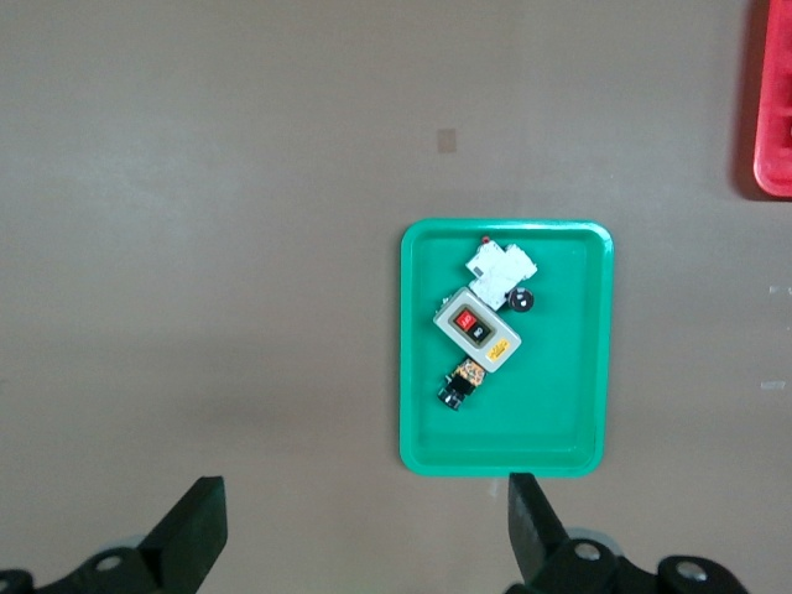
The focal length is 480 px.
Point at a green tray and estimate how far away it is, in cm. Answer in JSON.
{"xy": [535, 420], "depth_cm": 63.5}
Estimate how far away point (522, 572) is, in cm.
12.9
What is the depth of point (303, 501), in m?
0.654
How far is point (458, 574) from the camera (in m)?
0.664
